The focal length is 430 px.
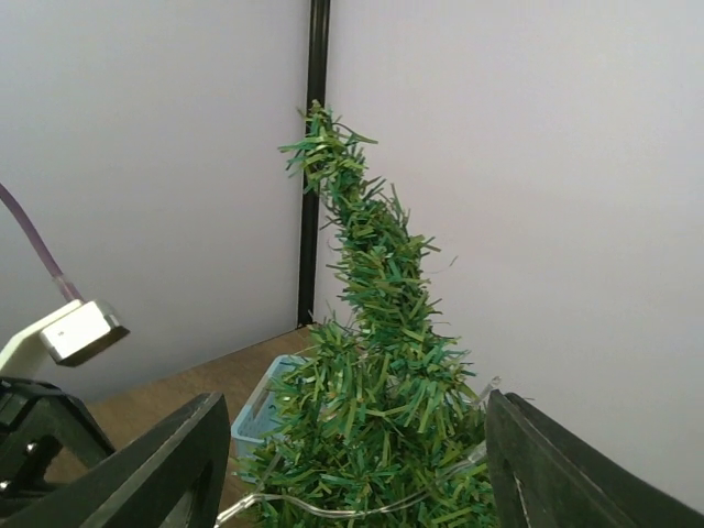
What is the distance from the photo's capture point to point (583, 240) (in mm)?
616

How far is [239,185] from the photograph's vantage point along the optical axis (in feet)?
2.84

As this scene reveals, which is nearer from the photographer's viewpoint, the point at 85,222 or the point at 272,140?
the point at 85,222

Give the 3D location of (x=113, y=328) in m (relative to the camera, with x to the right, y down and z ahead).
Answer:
(-0.153, 0.042, 0.276)

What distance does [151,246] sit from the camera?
0.77 meters

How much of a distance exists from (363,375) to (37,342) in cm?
21.1

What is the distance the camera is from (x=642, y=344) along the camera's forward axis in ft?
1.93

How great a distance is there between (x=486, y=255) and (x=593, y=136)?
0.24 m

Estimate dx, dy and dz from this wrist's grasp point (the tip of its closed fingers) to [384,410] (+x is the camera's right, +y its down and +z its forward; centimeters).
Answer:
(1.3, 2.9, 9.0)

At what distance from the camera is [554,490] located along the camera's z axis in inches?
2.56

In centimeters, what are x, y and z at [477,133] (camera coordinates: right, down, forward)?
(20.9, -21.2, 69.7)

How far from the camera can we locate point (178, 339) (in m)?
0.86

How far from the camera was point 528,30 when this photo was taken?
24.16 inches

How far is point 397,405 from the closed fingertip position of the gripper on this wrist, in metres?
0.10

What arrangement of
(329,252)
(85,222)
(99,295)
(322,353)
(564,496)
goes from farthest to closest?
1. (329,252)
2. (99,295)
3. (85,222)
4. (322,353)
5. (564,496)

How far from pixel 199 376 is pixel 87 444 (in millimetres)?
568

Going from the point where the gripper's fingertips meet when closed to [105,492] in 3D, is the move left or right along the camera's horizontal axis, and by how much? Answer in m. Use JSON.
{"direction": "left", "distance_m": 0.034}

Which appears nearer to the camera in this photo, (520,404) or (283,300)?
(520,404)

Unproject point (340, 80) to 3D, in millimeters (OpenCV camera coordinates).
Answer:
(-19, -377, 881)

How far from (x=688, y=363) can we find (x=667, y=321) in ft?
0.19

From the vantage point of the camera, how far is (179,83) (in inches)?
28.48

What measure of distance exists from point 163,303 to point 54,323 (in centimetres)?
58.4

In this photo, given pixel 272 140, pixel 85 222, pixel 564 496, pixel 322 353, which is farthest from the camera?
pixel 272 140

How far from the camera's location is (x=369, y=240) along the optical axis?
18.5 centimetres

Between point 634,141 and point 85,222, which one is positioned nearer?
point 634,141

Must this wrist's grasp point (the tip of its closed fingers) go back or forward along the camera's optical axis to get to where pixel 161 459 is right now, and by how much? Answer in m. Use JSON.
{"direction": "back", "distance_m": 0.030}

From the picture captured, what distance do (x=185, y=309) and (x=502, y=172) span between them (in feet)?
2.11
